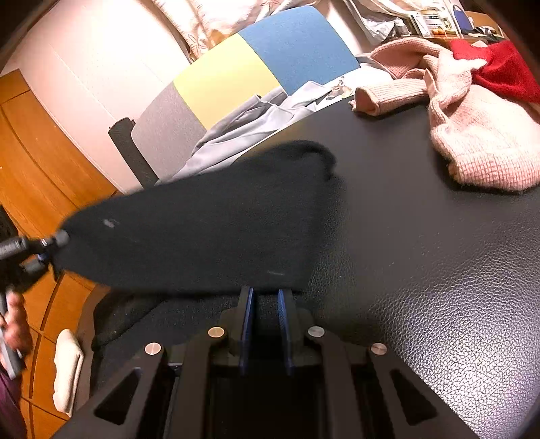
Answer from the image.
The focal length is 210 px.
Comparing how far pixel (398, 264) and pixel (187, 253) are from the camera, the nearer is pixel (398, 264).
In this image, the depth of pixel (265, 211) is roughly 18 cm.
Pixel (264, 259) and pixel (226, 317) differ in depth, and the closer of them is pixel (226, 317).
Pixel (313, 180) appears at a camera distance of 18 cm.
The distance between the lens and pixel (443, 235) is 9 cm.
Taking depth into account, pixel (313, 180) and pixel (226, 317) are 14 cm apart.
